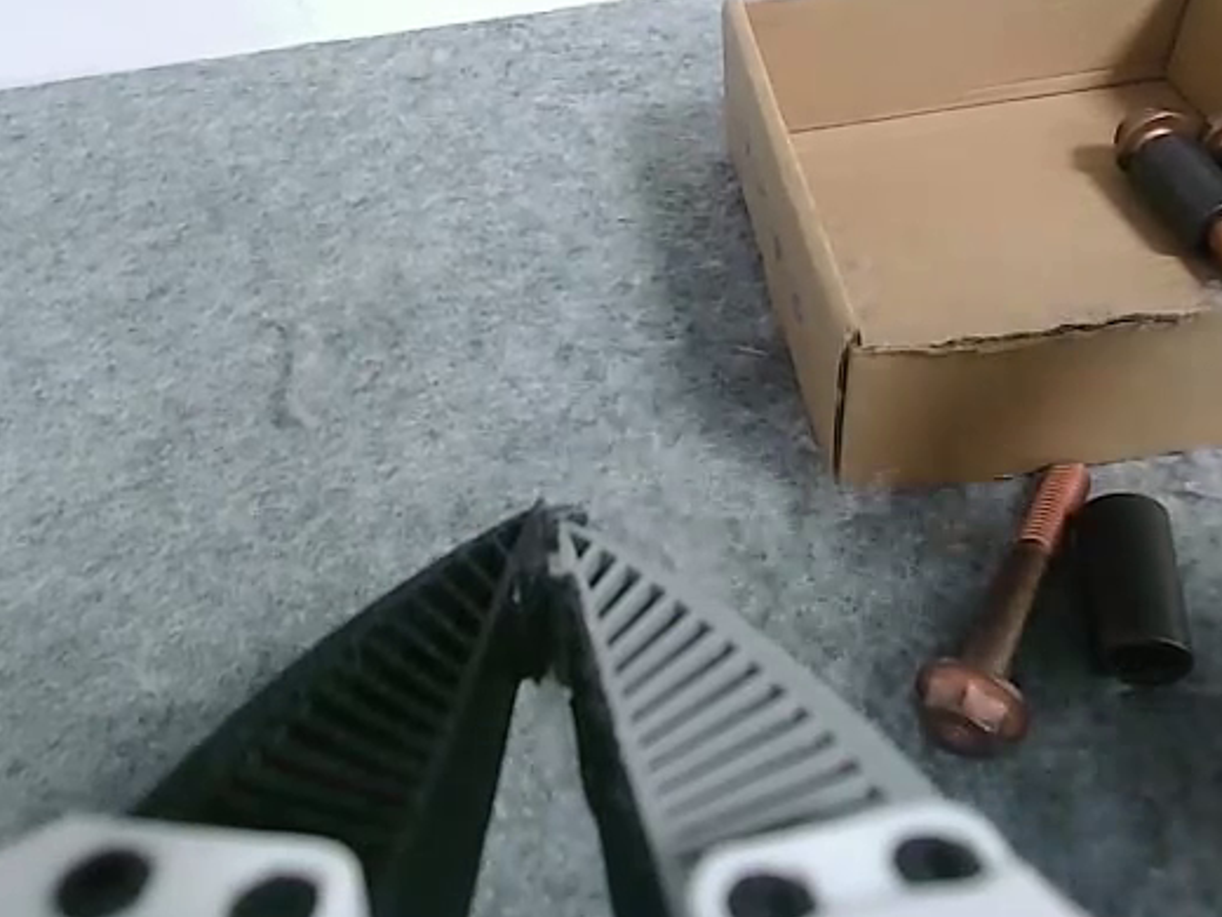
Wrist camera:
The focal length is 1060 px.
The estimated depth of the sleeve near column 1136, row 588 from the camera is 20.3 cm.
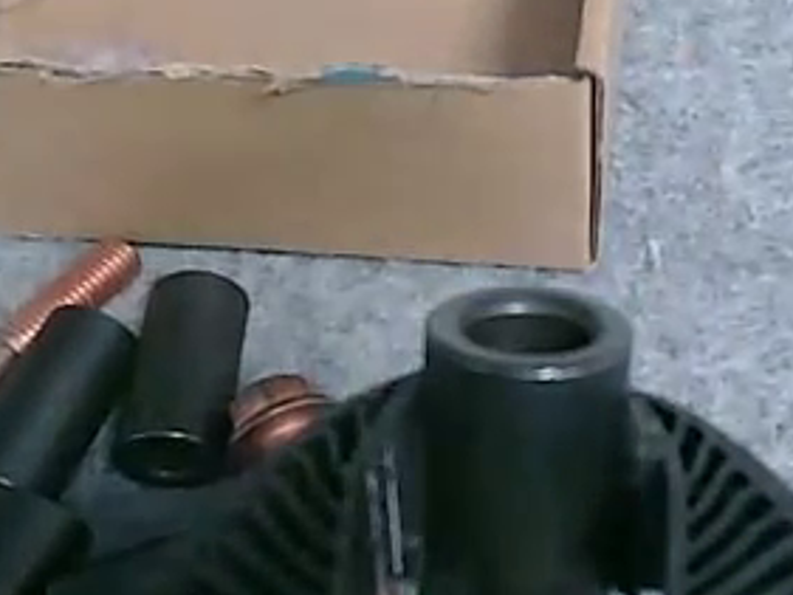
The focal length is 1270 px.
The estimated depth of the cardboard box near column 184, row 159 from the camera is 22.5 cm.
